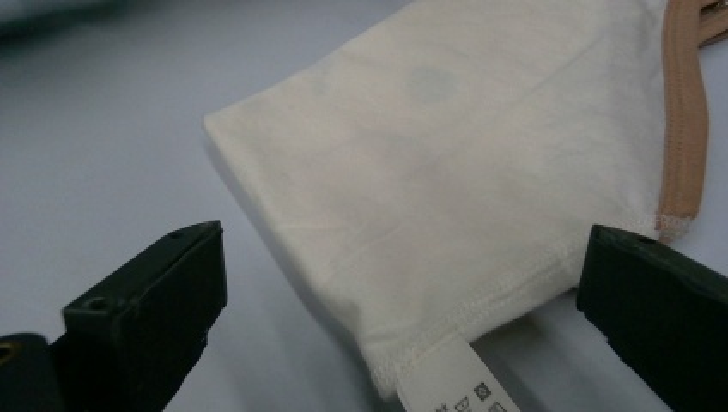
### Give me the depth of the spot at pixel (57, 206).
roughly 16.1 centimetres

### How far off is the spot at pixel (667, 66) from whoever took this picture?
roughly 13.9 centimetres

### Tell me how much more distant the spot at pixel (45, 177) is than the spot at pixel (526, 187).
roughly 5.1 centimetres

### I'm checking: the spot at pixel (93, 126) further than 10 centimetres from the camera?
yes

